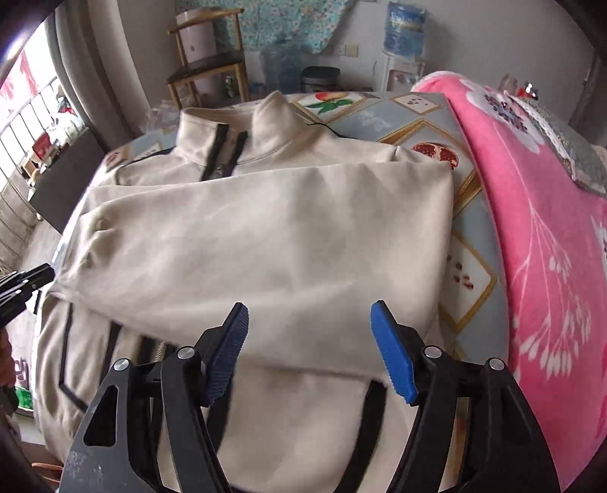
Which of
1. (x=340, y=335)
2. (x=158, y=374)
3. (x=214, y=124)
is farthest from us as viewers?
(x=214, y=124)

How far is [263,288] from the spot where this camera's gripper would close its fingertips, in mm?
45

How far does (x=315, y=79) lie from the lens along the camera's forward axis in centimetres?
110.7

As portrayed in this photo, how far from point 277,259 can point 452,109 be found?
0.386m

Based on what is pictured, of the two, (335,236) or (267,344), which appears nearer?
(267,344)

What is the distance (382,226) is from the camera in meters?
0.172

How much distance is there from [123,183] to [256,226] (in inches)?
10.16

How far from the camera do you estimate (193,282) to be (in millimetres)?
166

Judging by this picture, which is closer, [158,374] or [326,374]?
[158,374]

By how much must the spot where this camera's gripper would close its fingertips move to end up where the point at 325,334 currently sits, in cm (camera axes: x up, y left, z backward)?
(-1.5, -0.8, -0.5)

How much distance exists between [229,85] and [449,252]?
1.797m

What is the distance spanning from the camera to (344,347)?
13.0cm

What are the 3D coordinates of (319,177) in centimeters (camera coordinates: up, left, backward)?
(6.2, -0.8, -19.7)

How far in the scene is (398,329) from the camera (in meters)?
0.087

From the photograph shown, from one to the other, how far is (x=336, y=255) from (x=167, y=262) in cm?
14.7

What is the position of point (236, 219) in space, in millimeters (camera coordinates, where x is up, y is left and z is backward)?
(26, 63, -194)

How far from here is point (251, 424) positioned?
0.406 feet

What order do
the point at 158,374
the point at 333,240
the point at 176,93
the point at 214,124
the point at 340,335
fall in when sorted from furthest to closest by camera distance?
the point at 176,93, the point at 214,124, the point at 333,240, the point at 340,335, the point at 158,374

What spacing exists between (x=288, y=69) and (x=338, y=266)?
5.201 ft

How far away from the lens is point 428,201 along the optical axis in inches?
6.96

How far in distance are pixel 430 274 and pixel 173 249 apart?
0.212 meters

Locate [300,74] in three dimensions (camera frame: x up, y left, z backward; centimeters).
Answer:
(117.6, 6.5, -125.0)

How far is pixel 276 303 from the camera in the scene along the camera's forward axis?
0.150 meters

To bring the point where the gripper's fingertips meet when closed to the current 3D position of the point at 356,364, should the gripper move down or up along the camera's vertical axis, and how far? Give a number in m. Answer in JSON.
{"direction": "down", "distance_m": 0.033}

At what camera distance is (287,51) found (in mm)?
1084

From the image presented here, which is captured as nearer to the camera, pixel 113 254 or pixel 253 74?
pixel 113 254

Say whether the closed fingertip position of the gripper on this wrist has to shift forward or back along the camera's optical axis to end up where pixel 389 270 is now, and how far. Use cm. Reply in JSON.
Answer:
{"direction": "forward", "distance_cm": 2.2}
